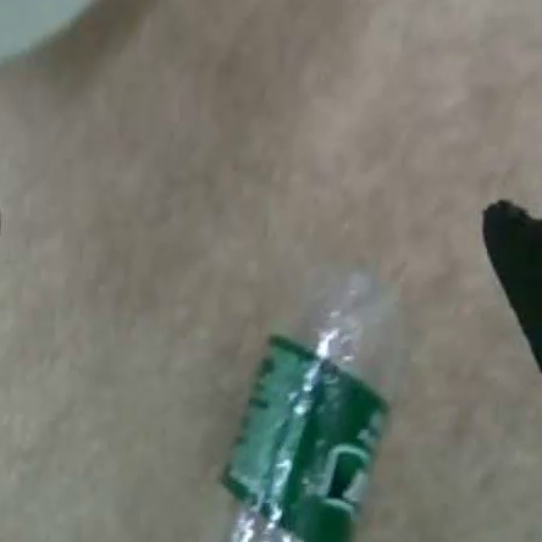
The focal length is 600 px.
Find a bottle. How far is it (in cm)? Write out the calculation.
Location: (300, 446)
Opposite edges: (242, 426), (371, 460)
Span in the image = sqrt((371 - 242)^2 + (460 - 426)^2) = 133 px
Actual span: about 5.4 cm
Distance from the camera = focal length * actual span / span in the image = 600 * 5.4 / 133 = 24.4 cm
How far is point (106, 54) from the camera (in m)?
0.387
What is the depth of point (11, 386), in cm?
33.2
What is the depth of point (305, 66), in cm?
36.1
